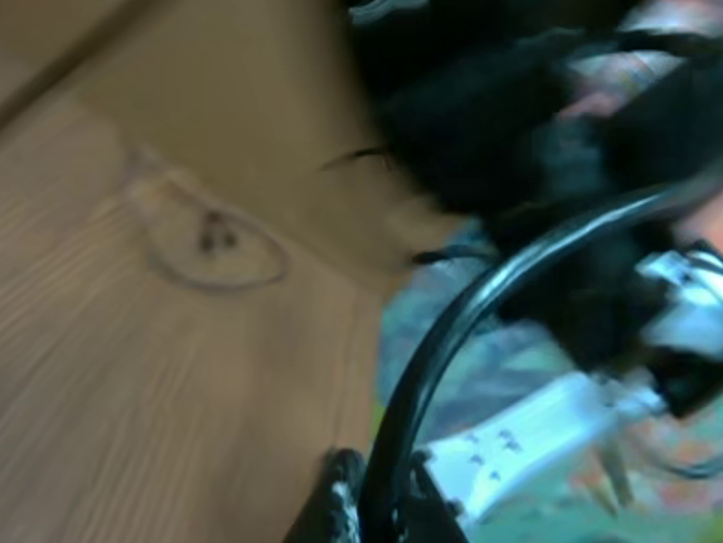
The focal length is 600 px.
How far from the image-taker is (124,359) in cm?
60.4

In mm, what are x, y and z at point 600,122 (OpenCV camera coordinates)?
(91, -57, 223)

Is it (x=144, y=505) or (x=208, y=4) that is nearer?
(x=144, y=505)

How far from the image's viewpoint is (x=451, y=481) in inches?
17.75

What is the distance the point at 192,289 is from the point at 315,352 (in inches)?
7.11

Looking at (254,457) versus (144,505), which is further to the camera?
(254,457)

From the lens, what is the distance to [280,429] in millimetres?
662

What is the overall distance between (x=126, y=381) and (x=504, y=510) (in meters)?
0.95

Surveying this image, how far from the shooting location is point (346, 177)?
935 millimetres

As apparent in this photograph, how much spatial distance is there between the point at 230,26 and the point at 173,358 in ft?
1.59

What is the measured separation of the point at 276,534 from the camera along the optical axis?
1.838ft

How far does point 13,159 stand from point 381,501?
78.9 centimetres

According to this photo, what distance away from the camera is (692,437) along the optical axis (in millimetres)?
1130

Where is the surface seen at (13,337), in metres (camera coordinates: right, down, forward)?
(-0.312, 0.060, 0.547)

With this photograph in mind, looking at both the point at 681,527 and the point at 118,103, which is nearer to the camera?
the point at 118,103

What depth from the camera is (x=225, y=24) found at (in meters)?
0.85

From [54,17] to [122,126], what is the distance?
0.17 metres

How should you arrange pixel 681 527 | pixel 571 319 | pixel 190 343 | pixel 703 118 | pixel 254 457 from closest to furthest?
pixel 703 118, pixel 571 319, pixel 254 457, pixel 190 343, pixel 681 527

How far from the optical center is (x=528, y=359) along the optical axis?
107.6 centimetres

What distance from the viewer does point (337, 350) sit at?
0.84m

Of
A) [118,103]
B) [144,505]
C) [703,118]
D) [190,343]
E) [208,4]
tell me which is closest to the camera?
[703,118]

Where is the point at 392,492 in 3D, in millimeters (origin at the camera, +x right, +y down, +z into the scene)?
(4, 29, 79)

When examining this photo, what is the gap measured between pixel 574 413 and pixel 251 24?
26.72 inches
